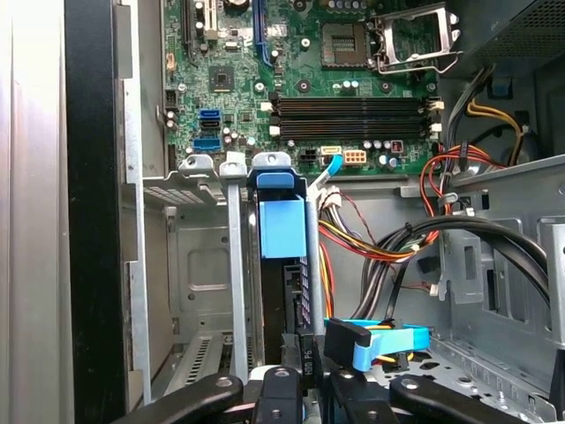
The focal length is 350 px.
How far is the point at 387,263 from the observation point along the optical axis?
0.27 meters

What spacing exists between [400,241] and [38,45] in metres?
0.35

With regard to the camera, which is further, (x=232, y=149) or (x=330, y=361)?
(x=232, y=149)

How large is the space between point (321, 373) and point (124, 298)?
0.268ft

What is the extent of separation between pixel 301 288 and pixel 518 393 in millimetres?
147

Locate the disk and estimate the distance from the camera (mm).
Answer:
(282, 226), 161 mm

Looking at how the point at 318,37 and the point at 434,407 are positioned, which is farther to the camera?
the point at 318,37

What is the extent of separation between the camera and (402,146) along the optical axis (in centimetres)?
31.1

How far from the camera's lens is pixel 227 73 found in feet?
1.00

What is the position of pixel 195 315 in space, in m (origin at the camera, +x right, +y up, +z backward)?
(-0.076, -0.087, -0.305)

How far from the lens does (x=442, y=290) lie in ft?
0.89

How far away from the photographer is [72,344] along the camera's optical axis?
133mm

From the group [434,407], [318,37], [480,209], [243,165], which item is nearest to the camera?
[434,407]

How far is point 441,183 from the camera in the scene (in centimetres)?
30.6

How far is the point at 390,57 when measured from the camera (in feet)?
1.03

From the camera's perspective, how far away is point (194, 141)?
11.62 inches

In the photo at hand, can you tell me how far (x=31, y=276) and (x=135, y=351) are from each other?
0.728 feet

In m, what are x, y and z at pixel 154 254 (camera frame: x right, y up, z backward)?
(-0.096, -0.029, -0.263)
